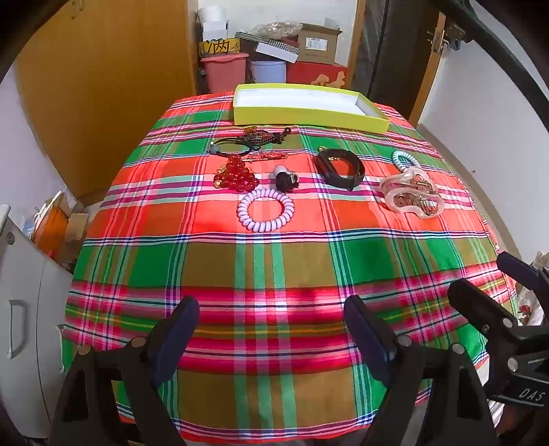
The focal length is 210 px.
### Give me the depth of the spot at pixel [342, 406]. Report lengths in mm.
Depth: 111 mm.

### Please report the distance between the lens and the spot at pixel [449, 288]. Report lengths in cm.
About 15.8 cm from the camera.

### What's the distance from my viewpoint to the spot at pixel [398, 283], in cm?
16.6 cm.

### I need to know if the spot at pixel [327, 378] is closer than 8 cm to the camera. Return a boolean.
false

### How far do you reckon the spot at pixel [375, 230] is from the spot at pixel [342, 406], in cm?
The distance is about 16.5 cm.

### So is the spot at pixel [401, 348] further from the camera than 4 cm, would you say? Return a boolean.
true

